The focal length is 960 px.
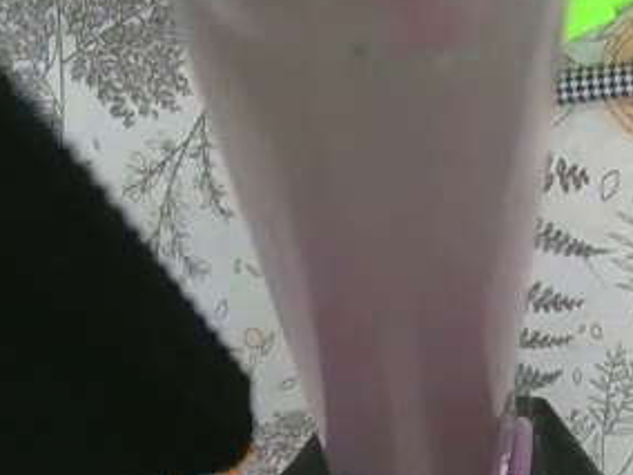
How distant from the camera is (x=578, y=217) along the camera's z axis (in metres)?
0.271

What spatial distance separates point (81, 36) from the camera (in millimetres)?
309

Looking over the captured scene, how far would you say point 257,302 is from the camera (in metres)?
0.322

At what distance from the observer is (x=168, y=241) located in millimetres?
325

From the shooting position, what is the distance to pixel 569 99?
0.823ft

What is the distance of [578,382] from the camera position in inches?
11.38

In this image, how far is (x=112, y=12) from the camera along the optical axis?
0.993ft
